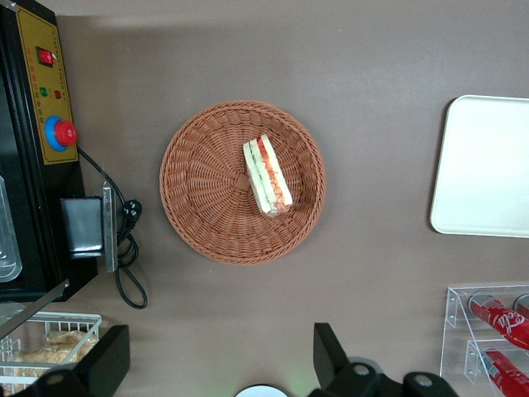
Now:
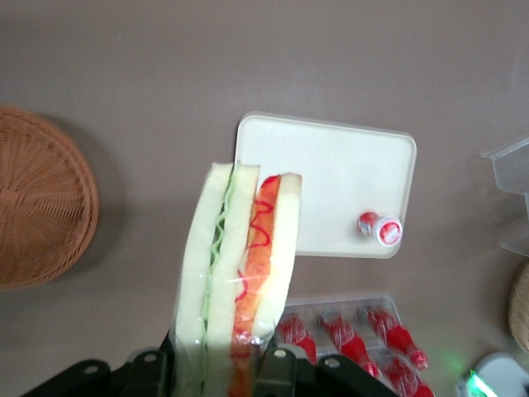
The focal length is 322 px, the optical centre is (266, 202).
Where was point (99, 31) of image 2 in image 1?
[324, 25]
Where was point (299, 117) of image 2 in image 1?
[511, 95]
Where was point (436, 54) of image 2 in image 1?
out of view
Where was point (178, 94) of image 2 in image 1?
[390, 80]
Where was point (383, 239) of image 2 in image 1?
out of view
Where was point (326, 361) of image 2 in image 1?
on the gripper
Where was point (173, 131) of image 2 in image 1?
[383, 117]
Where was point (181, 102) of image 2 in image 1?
[393, 88]
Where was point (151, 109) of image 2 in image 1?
[365, 96]
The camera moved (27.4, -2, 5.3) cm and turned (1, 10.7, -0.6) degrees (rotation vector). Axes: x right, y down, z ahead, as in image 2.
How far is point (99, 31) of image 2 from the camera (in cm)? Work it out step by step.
Match in image 1: (324, 25)
Lens distortion: small
Corrected for the turn = (324, 25) rotated by (-1, -10.7, 0.6) degrees = (265, 35)
Disparity in x = 265 - 99 = 166 px
Pixels from centre = 265 - 266 = -1 px
Depth = (focal length · move right - pixels from centre · move ahead) / disparity = (322 · 27.4 - (-1) · 5.3) / 166 = (8822.8 - (-5.3)) / 166 = 8828.1 / 166 = 53.2 cm
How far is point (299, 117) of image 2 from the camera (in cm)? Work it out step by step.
Match in image 1: (511, 95)
Lens distortion: small
Corrected for the turn = (511, 95) rotated by (-1, -10.7, 0.6) degrees = (427, 115)
Disparity in x = 427 - 299 = 128 px
Pixels from centre = 427 - 266 = 161 px
Depth = (focal length · move right - pixels from centre · move ahead) / disparity = (322 · 27.4 - 161 · 5.3) / 128 = (8822.8 - 853.3) / 128 = 7969.5 / 128 = 62.3 cm
